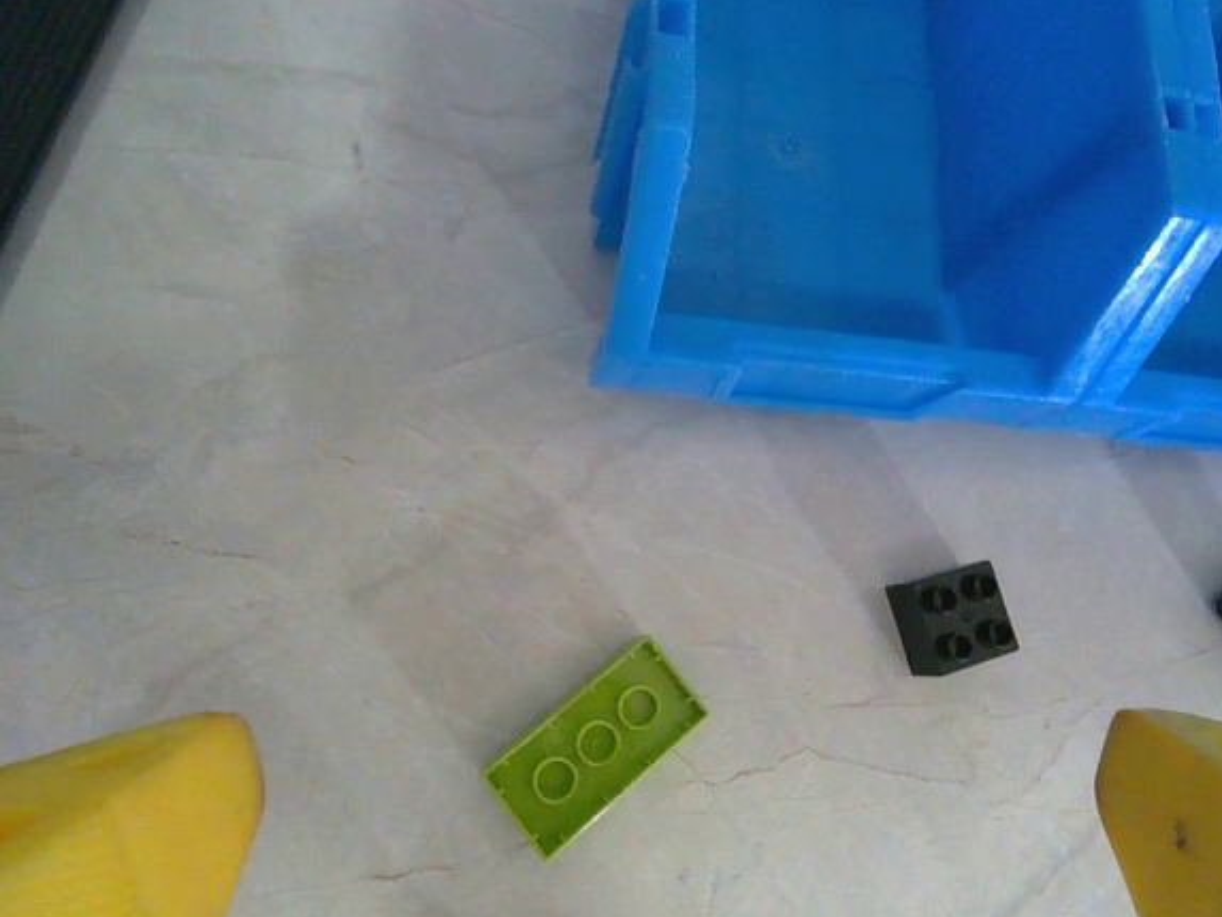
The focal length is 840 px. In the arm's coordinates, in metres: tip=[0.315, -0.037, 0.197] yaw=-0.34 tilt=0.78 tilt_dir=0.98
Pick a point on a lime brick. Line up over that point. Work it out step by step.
Lime brick: at (598, 745)
Spot straight below the gripper: (538, 723)
Offset right in the picture ≈ 0.018 m
Offset up in the picture ≈ -0.006 m
Picture right, in the arm's axes = (cos(yaw), sin(yaw)) = (cos(-0.34), sin(-0.34)) = (0.943, -0.333)
Picture up, in the arm's axes = (-sin(yaw), cos(yaw)) = (0.333, 0.943)
Move = offset right × picture right + offset up × picture up = 0.018 × (0.943, -0.333) + (-0.006) × (0.333, 0.943) = (0.015, -0.012) m
New position = tip + move = (0.315, -0.037) + (0.015, -0.012) = (0.330, -0.049) m
Distance to move = √(0.015² + (-0.012)²) = 0.019 m
Lined up already (within 0.02 m)? 0.019 < 0.02, so yes
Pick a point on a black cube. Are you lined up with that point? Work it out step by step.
Black cube: at (950, 623)
Spot straight below the gripper: (538, 723)
Offset right in the picture ≈ 0.134 m
Offset up in the picture ≈ 0.030 m
Picture right, in the arm's axes = (cos(yaw), sin(yaw)) = (cos(-0.34), sin(-0.34)) = (0.943, -0.333)
Picture up, in the arm's axes = (-sin(yaw), cos(yaw)) = (0.333, 0.943)
Move = offset right × picture right + offset up × picture up = 0.134 × (0.943, -0.333) + 0.030 × (0.333, 0.943) = (0.136, -0.016) m
New position = tip + move = (0.315, -0.037) + (0.136, -0.016) = (0.451, -0.053) m
Distance to move = √(0.136² + (-0.016)²) = 0.137 m
Lined up (within 0.02 m)? 0.137 ≥ 0.02, so no
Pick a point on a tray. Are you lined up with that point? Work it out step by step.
Tray: at (920, 357)
Spot straight below the gripper: (538, 723)
Offset right in the picture ≈ 0.107 m
Offset up in the picture ≈ 0.106 m
Picture right, in the arm's axes = (cos(yaw), sin(yaw)) = (cos(-0.34), sin(-0.34)) = (0.943, -0.333)
Picture up, in the arm's axes = (-sin(yaw), cos(yaw)) = (0.333, 0.943)
Move = offset right × picture right + offset up × picture up = 0.107 × (0.943, -0.333) + 0.106 × (0.333, 0.943) = (0.136, 0.064) m
New position = tip + move = (0.315, -0.037) + (0.136, 0.064) = (0.451, 0.027) m
Distance to move = √(0.136² + 0.064²) = 0.150 m
Lined up (within 0.02 m)? 0.150 ≥ 0.02, so no
